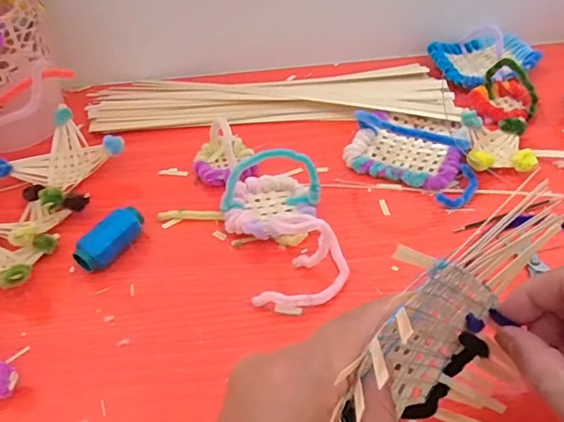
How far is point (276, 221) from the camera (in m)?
0.33
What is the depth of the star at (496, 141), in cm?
41.2
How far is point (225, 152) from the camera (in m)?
0.41
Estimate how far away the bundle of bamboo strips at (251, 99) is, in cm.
50.3
